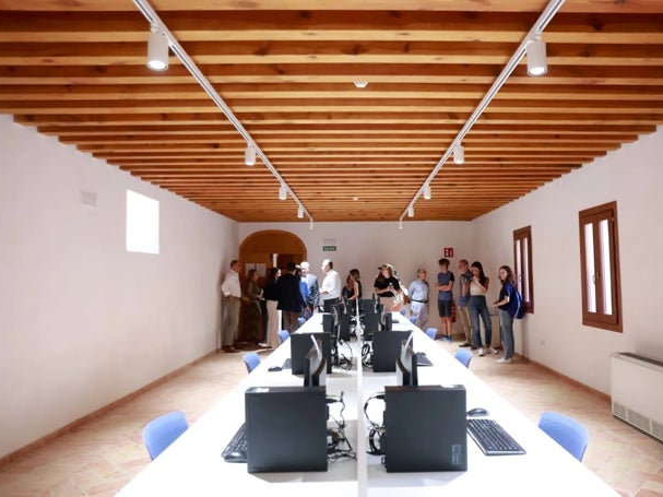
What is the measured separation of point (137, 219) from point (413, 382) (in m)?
6.10

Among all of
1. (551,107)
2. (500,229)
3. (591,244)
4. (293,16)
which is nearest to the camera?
(293,16)

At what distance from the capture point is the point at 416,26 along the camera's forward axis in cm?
286

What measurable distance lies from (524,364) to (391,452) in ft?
24.2

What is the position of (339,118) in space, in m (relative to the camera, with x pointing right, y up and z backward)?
(0.06, 1.10, -4.38)

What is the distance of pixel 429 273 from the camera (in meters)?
12.5

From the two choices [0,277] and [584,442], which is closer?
[584,442]

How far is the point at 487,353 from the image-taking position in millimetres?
9605

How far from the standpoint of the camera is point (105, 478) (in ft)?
12.8

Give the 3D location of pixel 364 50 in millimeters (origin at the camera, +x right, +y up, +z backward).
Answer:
(197, 1191, -3113)

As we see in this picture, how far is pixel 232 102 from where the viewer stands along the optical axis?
4069 millimetres

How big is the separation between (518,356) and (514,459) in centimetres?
771

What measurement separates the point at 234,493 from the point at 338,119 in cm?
329

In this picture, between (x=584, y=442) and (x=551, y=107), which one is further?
(x=551, y=107)

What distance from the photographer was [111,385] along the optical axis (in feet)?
19.7

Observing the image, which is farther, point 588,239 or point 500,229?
point 500,229

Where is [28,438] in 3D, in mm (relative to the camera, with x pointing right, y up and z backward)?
(-2639, -1658, -4505)

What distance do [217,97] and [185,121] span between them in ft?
2.49

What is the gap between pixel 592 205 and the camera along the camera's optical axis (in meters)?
6.29

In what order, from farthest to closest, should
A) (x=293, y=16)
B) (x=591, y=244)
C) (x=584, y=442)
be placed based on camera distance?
1. (x=591, y=244)
2. (x=293, y=16)
3. (x=584, y=442)

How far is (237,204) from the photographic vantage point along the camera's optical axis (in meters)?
9.60

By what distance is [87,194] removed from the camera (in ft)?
18.4

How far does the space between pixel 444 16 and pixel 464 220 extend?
10073 mm
